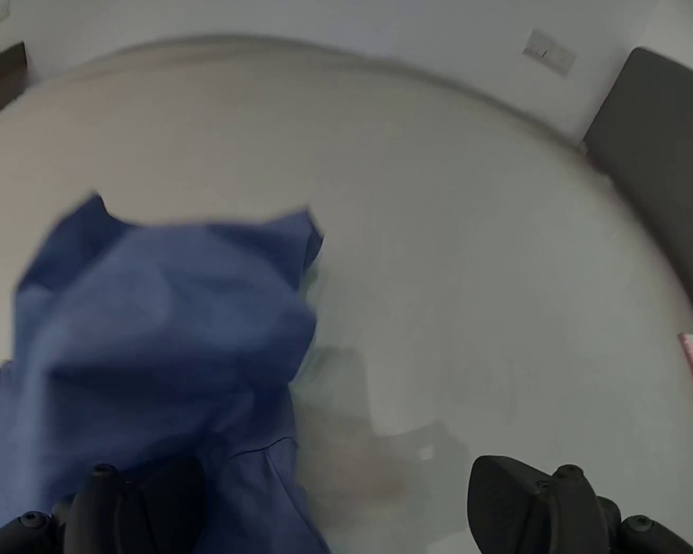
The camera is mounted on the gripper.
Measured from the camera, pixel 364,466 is 11.6 centimeters away.
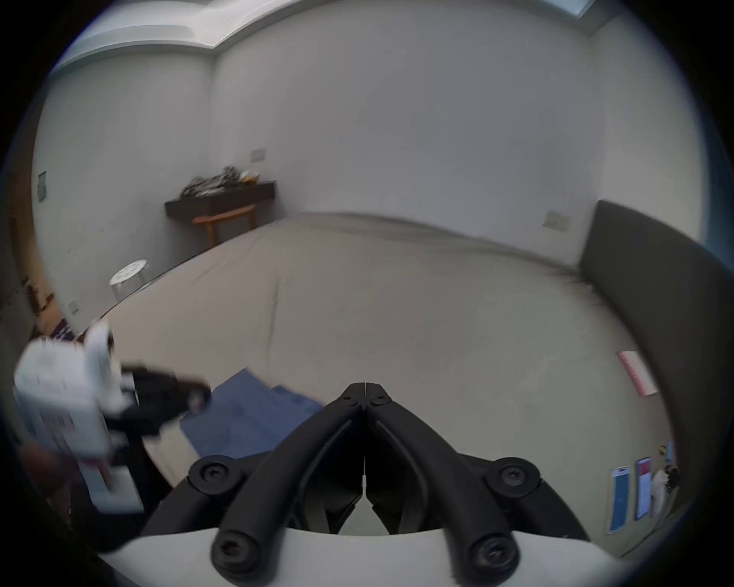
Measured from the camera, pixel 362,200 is 135.6 centimeters away.
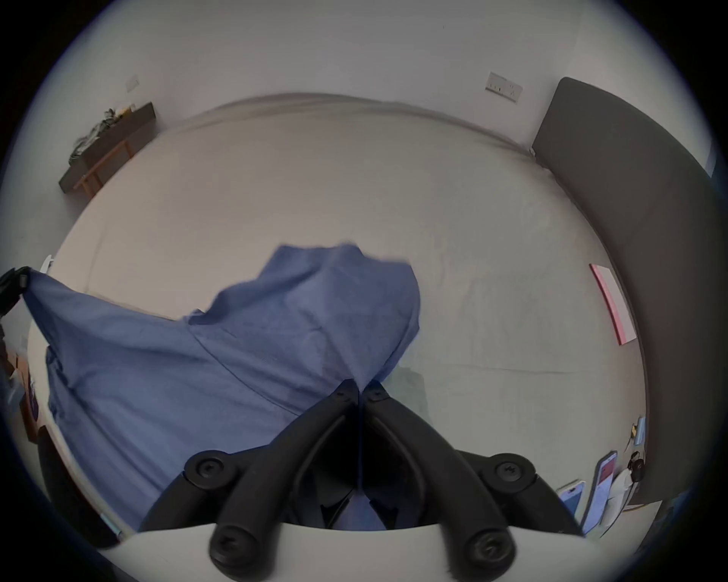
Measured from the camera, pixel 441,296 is 23.9 centimeters away.
